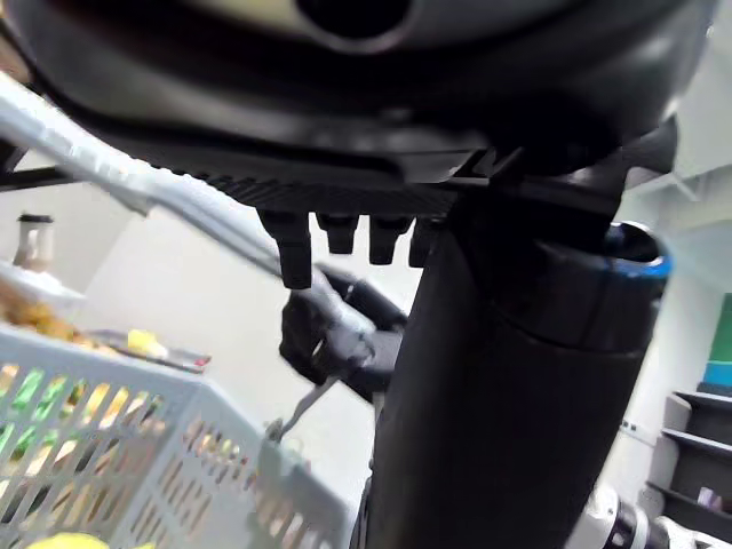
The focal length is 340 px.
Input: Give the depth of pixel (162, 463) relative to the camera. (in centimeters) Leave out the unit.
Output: 31.9
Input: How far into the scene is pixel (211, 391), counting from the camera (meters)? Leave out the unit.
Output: 0.319
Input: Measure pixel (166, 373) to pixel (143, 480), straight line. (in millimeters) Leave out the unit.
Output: 108
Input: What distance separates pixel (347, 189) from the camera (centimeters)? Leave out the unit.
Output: 6.9
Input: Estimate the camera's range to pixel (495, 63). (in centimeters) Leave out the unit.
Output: 3.9
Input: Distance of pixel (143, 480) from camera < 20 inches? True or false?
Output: true
